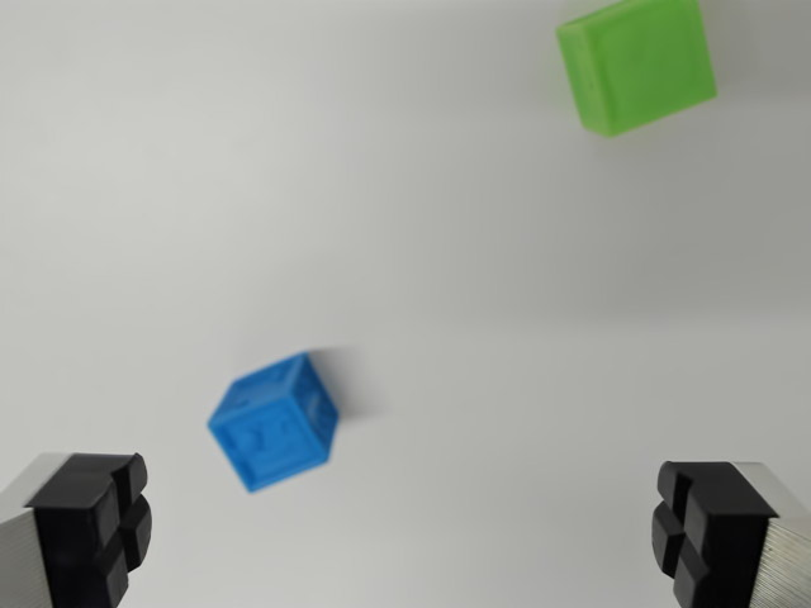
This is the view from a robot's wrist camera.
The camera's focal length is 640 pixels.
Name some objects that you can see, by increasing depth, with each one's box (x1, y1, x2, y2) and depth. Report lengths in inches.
1. green cube: [558, 0, 716, 136]; 11.8 in
2. blue cube: [209, 353, 338, 491]; 14.8 in

